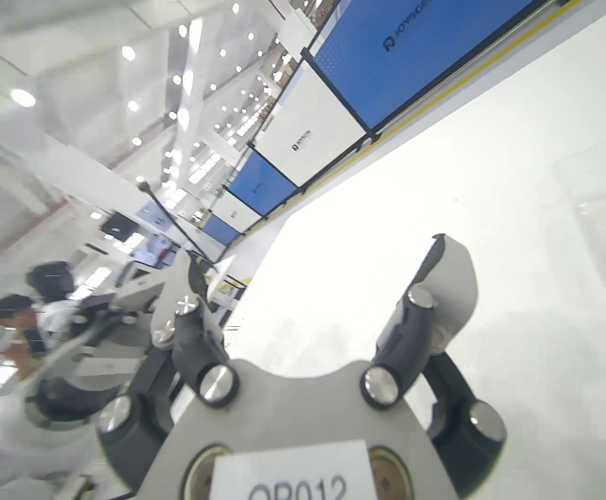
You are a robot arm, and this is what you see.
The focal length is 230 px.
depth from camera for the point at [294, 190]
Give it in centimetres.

353.3 cm.

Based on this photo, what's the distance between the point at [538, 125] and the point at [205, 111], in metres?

6.956 m.

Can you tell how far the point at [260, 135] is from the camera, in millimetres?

2909 mm.

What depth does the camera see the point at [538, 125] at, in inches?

8.7 in.

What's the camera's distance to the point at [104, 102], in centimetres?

501.1 cm.

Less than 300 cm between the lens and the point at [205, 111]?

No.

